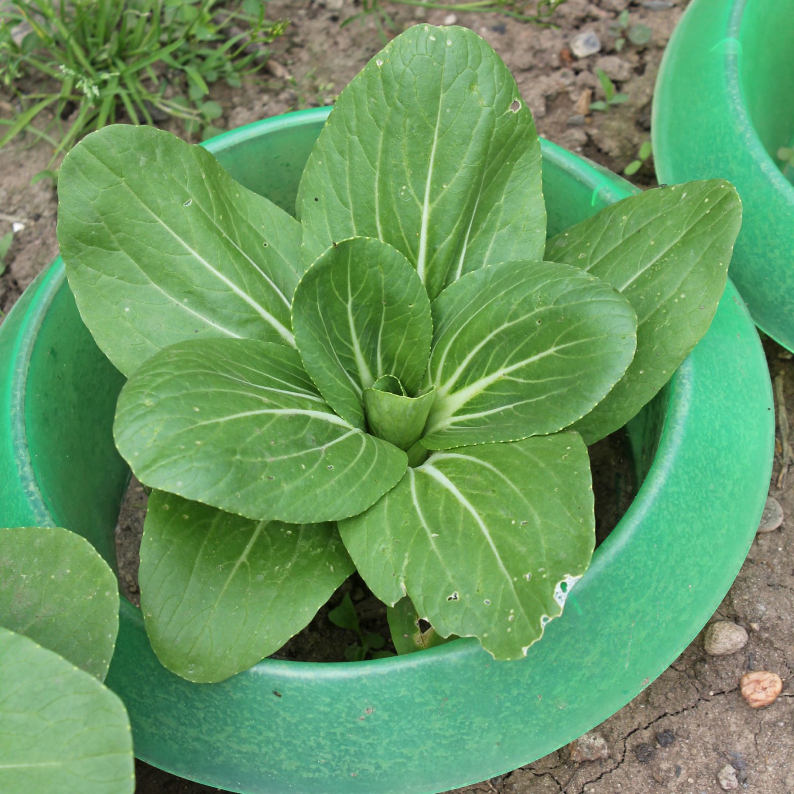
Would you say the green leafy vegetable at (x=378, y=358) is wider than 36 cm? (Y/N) N.
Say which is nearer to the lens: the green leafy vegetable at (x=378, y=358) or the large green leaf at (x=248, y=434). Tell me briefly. The large green leaf, it seems.
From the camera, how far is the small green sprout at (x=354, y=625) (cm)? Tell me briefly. Somewhere near 59.5 cm.
